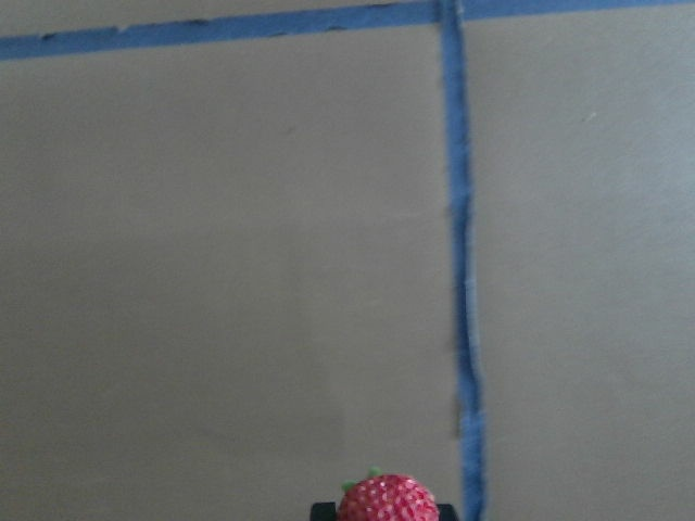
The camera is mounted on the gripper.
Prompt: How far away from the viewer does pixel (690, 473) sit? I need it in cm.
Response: 23cm

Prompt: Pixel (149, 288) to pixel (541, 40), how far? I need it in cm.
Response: 21cm

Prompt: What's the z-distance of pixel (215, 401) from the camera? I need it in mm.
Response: 230mm

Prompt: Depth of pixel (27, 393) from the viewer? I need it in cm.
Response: 23cm

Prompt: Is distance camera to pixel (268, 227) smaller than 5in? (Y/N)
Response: N

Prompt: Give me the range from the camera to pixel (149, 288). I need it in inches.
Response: 9in

